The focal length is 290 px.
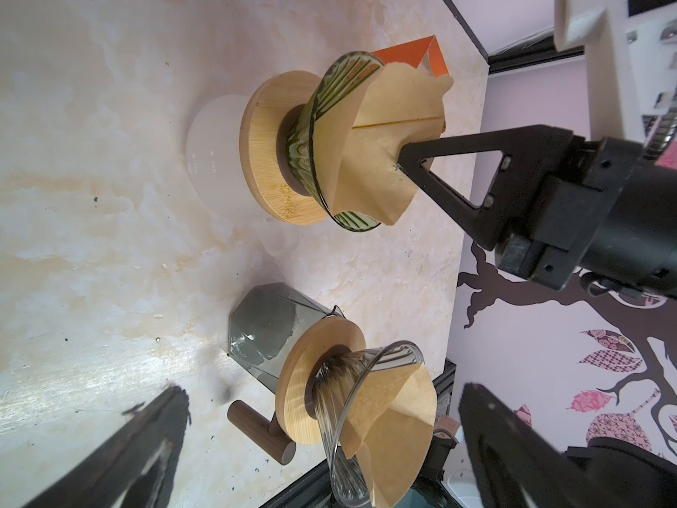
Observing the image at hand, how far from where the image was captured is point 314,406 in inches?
9.31

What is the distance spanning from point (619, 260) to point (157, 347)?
316 millimetres

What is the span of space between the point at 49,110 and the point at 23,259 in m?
0.09

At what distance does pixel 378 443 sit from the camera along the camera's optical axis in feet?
0.78

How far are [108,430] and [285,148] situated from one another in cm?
25.0

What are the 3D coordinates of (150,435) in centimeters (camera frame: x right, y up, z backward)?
(-4.9, -4.4, -7.6)

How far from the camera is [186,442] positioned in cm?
28.2

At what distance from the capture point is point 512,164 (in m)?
0.16

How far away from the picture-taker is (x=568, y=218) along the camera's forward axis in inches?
5.34

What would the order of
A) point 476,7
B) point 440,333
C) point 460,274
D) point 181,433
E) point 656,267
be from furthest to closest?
point 460,274, point 440,333, point 476,7, point 656,267, point 181,433

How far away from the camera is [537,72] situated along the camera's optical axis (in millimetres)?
675

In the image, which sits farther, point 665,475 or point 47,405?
point 665,475

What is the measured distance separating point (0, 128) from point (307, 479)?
48.6 centimetres

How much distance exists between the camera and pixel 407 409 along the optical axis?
25.4 centimetres

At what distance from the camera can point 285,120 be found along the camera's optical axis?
0.614 feet

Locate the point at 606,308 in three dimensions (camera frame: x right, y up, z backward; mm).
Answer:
(536, -100, -620)

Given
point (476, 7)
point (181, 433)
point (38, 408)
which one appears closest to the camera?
point (181, 433)

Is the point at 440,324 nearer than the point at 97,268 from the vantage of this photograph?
No

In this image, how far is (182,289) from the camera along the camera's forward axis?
9.92 inches

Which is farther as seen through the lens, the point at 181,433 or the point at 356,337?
the point at 356,337

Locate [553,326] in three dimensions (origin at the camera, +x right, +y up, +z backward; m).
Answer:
(0.474, -0.148, -0.680)

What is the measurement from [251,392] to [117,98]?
28.9 cm

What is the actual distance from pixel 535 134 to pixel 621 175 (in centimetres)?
4.1
